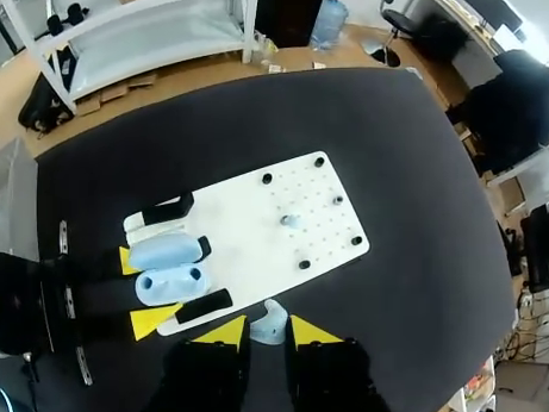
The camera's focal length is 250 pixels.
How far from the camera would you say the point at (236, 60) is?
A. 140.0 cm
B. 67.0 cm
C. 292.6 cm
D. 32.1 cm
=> A
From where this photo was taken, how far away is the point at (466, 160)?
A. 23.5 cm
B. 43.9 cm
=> B
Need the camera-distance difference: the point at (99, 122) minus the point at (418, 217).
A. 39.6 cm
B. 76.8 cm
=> B
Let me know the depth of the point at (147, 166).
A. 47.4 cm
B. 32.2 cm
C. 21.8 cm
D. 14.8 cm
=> B
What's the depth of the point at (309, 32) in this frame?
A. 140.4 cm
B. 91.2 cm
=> A
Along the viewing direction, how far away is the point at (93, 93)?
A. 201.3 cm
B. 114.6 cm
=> B
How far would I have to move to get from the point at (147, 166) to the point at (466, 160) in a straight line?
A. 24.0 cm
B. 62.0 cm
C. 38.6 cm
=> B
